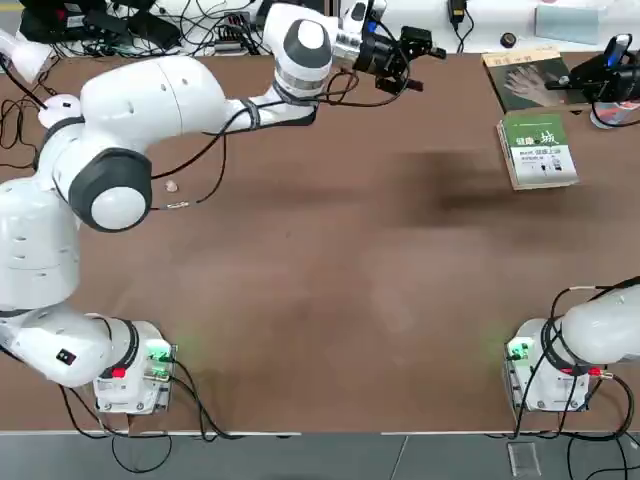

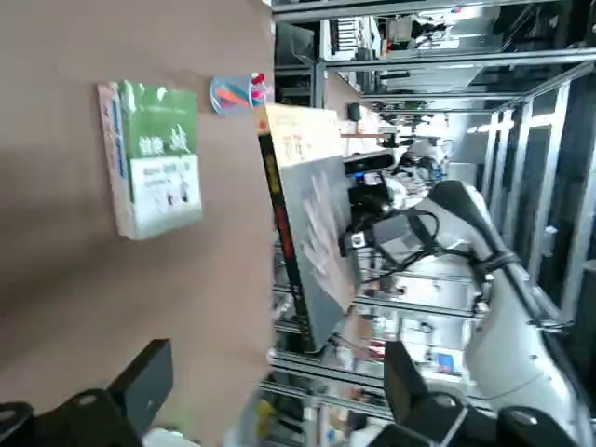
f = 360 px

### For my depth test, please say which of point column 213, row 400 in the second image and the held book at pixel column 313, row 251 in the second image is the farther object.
point column 213, row 400 in the second image

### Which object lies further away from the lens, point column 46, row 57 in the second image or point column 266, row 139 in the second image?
point column 46, row 57 in the second image

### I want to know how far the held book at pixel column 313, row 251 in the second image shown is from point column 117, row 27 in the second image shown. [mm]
475

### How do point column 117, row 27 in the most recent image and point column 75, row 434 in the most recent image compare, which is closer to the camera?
point column 75, row 434 in the most recent image

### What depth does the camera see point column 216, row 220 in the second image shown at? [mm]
879

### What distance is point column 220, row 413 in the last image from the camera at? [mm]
977

